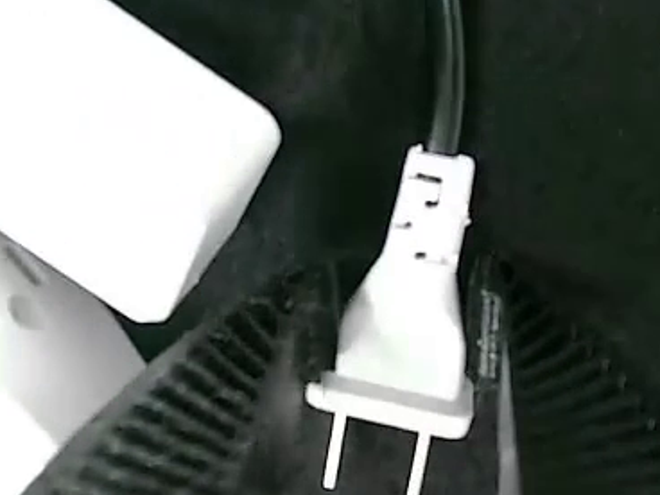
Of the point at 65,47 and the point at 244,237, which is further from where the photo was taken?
the point at 244,237

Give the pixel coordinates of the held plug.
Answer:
[404,348]

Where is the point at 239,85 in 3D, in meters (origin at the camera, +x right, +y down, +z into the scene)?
(-0.012, -0.022, 0.112)

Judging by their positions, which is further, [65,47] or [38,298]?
[38,298]

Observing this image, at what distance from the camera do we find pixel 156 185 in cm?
9.6

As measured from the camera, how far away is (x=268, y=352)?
0.11 m

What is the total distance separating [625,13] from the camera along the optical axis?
0.331 ft

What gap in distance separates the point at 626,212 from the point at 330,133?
0.04m

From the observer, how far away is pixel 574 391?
3.85 inches

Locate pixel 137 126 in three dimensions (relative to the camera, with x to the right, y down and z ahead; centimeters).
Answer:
(-2.2, -1.4, 9.5)

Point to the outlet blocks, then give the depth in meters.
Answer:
(51, 115), 0.095 meters

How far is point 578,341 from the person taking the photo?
104 mm

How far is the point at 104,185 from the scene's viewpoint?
9.7cm

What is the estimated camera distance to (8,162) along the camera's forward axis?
0.10 m

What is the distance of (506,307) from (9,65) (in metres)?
0.07

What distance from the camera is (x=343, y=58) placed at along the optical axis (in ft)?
0.35

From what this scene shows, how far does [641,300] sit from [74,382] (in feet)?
0.27

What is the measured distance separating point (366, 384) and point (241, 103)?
0.04 meters
